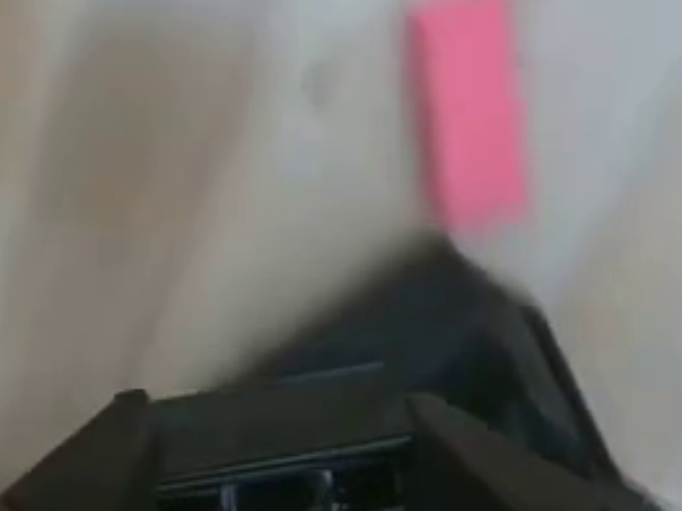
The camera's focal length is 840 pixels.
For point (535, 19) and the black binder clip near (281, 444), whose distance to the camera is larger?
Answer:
Point (535, 19)
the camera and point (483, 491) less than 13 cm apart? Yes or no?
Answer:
Yes
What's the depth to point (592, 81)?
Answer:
19.5 cm
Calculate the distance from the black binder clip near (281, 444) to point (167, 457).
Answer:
1.4 cm
